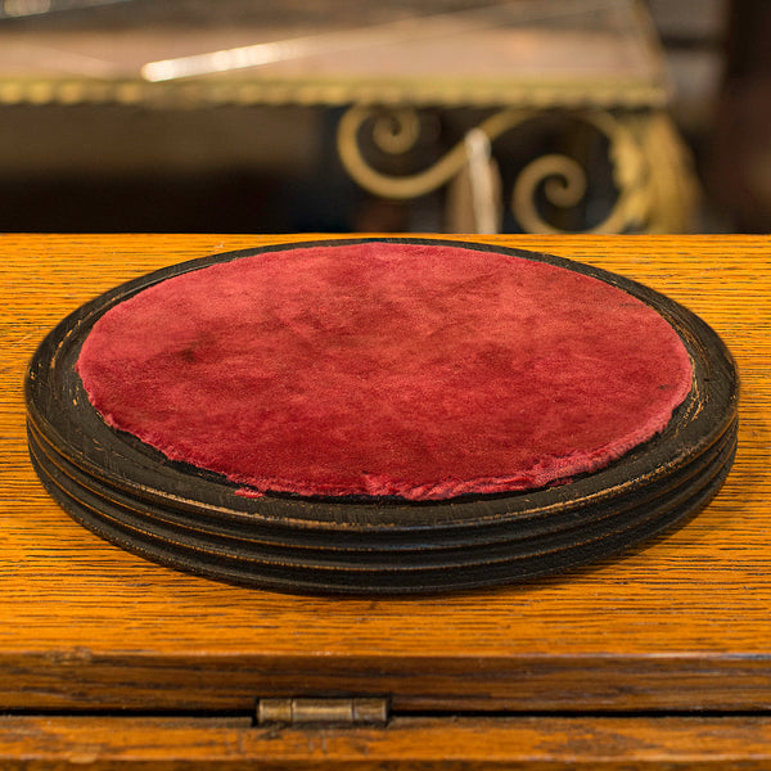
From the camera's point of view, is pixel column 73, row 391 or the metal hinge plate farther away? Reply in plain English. Looking at the metal hinge plate and pixel column 73, row 391, the one further back is pixel column 73, row 391.
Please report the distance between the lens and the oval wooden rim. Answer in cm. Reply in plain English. From the lens, the oval wooden rim is about 60.2 cm away.
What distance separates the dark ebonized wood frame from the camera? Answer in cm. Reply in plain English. The camera depth at the dark ebonized wood frame is 59.8 cm.
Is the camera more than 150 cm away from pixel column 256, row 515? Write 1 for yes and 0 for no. 0
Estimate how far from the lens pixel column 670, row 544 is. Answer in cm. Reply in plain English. The z-distance from the camera to pixel column 670, row 544 is 64.5 cm.
